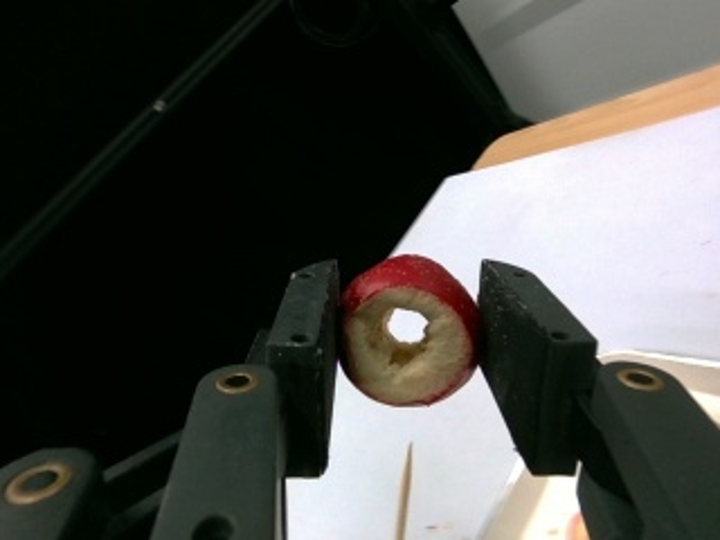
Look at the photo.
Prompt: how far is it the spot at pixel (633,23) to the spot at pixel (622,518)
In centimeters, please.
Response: ~164.0 centimetres

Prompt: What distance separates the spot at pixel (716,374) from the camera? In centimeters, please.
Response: ~21.1 centimetres

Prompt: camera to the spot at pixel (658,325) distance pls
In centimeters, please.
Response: ~26.7 centimetres

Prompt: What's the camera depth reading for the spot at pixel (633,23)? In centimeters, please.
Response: ~134.0 centimetres

